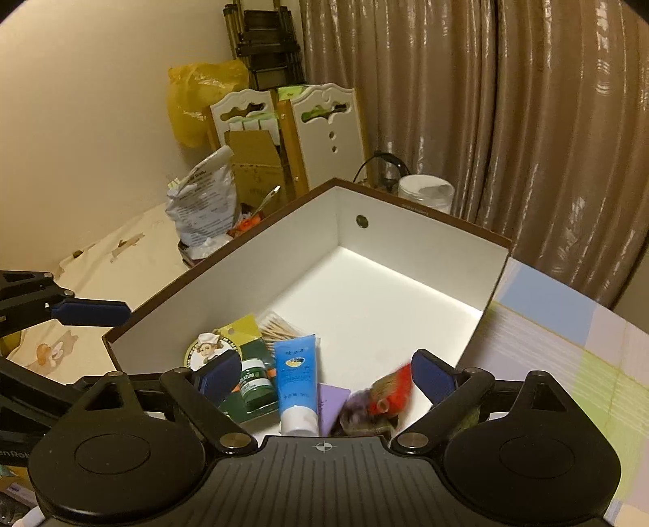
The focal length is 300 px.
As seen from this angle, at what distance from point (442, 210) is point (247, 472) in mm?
406

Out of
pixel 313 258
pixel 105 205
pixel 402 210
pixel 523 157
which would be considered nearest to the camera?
pixel 402 210

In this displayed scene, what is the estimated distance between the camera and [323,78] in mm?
1460

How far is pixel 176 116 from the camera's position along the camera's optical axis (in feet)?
3.540

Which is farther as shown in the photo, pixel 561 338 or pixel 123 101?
pixel 123 101

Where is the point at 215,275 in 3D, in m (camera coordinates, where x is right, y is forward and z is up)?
(-0.113, 0.305, 0.006)

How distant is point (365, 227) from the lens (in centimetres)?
40.4

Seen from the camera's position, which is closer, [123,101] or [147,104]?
[123,101]

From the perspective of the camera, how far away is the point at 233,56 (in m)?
1.176

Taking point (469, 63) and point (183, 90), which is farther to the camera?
point (183, 90)

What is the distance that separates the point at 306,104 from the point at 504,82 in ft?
2.586

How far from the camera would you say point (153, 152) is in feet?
3.838

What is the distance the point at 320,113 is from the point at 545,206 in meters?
1.010

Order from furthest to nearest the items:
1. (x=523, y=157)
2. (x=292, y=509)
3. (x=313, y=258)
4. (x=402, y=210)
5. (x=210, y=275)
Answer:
(x=523, y=157) → (x=313, y=258) → (x=402, y=210) → (x=210, y=275) → (x=292, y=509)

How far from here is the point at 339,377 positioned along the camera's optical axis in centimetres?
30.8

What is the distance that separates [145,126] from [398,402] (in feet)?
4.752

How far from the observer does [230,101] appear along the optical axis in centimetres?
106.2

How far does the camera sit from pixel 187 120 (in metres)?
1.076

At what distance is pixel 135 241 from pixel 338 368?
119.4 centimetres

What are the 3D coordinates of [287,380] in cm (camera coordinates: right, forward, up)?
(-3.0, 24.9, -8.5)

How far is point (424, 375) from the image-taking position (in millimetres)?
119

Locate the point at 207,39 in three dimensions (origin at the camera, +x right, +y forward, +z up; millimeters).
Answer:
(-557, 1033, 1164)

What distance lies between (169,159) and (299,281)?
1.245m
